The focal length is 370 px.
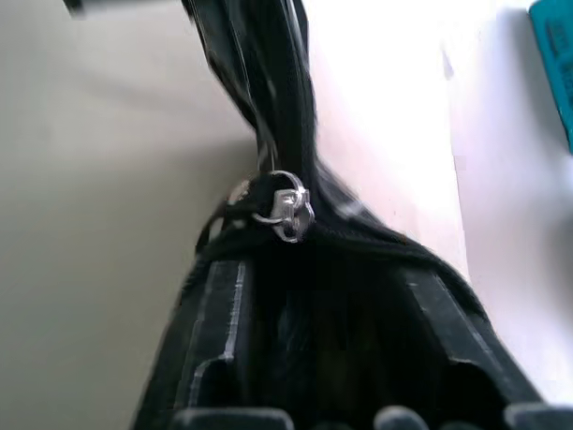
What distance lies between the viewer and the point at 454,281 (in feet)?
0.214

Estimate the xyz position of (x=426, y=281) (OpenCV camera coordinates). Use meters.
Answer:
(0.024, 0.011, 0.064)

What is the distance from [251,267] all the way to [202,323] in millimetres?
16

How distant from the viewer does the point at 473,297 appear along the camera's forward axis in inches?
2.52

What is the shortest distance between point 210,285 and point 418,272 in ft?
0.120

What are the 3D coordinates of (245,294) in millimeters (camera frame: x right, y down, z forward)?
(-7, 14, 63)

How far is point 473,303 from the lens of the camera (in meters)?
0.063

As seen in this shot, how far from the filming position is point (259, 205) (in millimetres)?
78

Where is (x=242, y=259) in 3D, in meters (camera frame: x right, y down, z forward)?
(-0.008, 0.009, 0.071)

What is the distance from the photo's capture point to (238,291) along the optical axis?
0.206 ft

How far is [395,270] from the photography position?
67mm

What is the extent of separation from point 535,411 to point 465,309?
0.016 metres

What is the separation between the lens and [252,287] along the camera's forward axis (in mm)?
66

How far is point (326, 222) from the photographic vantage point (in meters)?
0.076

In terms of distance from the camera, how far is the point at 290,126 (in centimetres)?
8.6
